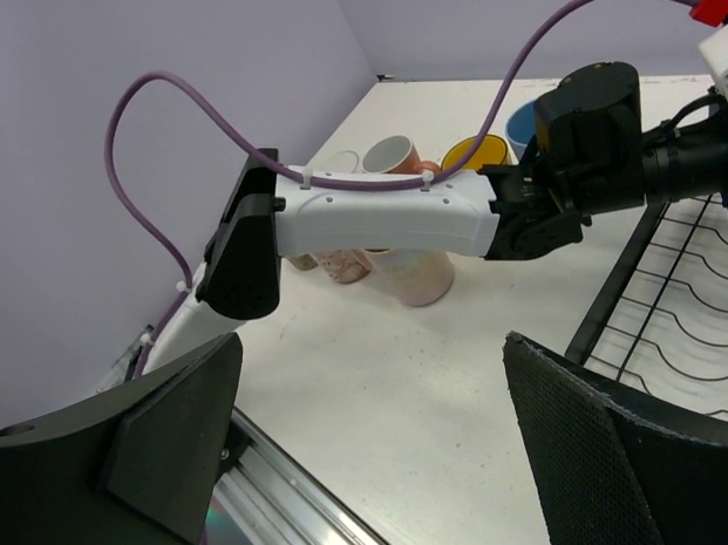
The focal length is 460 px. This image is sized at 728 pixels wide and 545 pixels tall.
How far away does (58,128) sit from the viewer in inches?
26.99

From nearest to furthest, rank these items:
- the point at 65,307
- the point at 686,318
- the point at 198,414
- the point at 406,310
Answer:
the point at 198,414, the point at 686,318, the point at 406,310, the point at 65,307

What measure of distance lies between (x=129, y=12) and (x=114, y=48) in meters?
0.061

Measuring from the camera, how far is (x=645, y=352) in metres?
0.414

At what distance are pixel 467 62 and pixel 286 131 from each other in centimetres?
38.1

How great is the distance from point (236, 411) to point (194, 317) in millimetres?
258

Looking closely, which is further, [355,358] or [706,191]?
[355,358]

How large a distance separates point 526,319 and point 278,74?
0.686m

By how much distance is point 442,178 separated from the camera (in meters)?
0.381

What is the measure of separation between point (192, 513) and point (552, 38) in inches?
32.76

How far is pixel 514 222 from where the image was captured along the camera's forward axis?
36.9 cm

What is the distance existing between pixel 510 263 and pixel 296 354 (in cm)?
31.6

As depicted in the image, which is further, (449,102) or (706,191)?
(449,102)

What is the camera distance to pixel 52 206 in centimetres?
70.5

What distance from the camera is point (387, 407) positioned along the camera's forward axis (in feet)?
1.742

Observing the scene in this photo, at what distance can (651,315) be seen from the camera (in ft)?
1.406

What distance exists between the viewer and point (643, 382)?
0.397 meters

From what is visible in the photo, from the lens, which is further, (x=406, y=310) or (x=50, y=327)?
(x=50, y=327)

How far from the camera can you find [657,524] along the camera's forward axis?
0.066 m

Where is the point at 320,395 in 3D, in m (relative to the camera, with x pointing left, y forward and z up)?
(0.055, 0.586, -0.157)

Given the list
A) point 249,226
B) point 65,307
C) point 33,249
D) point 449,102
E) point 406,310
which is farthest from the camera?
point 449,102

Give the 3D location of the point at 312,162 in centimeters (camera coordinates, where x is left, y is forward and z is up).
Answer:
(10.6, 95.1, 22.6)

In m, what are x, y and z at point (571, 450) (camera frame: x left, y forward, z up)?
(-0.043, 0.094, -0.037)
